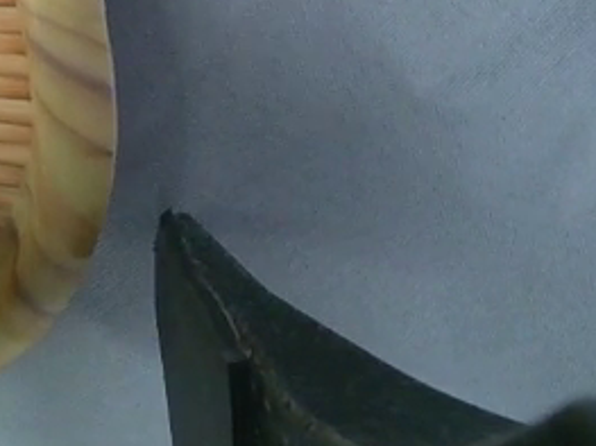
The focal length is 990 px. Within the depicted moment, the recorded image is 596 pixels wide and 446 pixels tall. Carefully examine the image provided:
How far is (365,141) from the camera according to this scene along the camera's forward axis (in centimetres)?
14.5

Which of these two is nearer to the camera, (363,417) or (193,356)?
(363,417)

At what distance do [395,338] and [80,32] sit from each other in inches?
2.80

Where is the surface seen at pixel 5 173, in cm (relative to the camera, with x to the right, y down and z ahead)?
(-4.2, -0.7, 13.7)

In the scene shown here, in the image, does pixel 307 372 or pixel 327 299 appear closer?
pixel 307 372

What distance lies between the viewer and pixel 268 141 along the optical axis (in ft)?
0.477

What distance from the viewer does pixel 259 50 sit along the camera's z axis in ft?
0.453

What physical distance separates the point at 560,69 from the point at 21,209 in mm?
75

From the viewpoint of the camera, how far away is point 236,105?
0.143 meters

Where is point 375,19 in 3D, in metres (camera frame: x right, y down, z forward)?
(0.010, -0.027, 0.135)

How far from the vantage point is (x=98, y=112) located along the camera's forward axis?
129 mm

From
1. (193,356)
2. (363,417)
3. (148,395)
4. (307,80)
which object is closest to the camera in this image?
(363,417)

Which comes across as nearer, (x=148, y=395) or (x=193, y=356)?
(x=193, y=356)

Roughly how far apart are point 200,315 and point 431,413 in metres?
0.032

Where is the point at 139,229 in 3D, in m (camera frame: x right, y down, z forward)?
(-0.025, 0.001, 0.154)

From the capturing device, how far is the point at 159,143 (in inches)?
5.76

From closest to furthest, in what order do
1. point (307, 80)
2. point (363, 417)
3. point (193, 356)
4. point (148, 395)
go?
point (363, 417) → point (193, 356) → point (307, 80) → point (148, 395)

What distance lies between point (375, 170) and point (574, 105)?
27 mm

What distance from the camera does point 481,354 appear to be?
6.38 inches

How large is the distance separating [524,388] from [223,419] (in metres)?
0.085

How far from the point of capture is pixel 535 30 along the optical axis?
0.442ft

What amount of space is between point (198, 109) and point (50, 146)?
0.077ft

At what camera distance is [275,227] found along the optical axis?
15.3 cm
